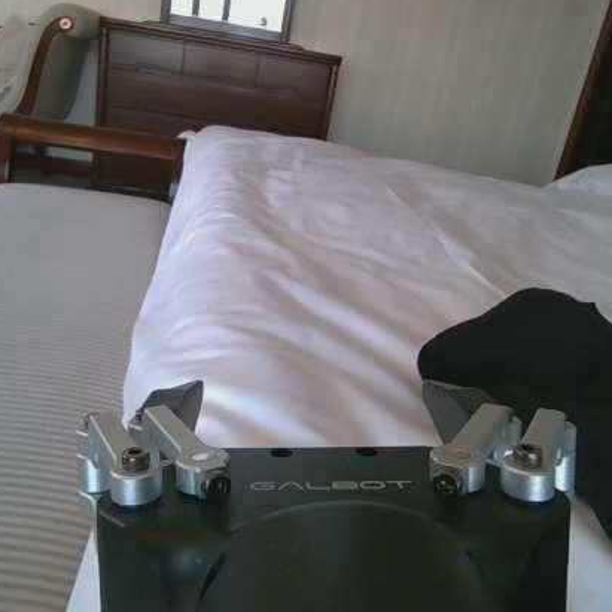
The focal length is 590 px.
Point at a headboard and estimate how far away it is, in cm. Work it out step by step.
Position in the image: (170, 79)
Opposite edges: (101, 69), (331, 108)
Apparent size = √((331 − 101)² + (108 − 69)²) = 233 px
True size ≈ 112.6 cm
Depth = focal length × true size ÷ apparent size = 590 × 112.6 ÷ 233 = 285.1 cm
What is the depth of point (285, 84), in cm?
286.8
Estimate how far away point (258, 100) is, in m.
2.879
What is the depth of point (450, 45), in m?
3.355
